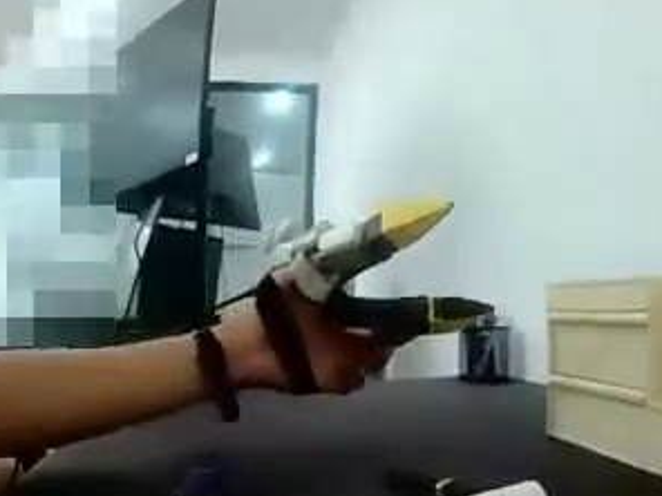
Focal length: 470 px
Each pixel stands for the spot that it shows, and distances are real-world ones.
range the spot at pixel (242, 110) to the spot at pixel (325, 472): 2689 mm
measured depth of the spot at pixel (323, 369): 383 mm
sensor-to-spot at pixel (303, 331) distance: 376 mm
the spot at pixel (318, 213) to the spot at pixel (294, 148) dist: 452 mm
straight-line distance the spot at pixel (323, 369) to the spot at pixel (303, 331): 37 mm
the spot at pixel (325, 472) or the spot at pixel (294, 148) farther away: the spot at pixel (294, 148)
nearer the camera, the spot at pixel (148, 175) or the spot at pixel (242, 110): the spot at pixel (148, 175)
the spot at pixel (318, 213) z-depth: 2626 mm
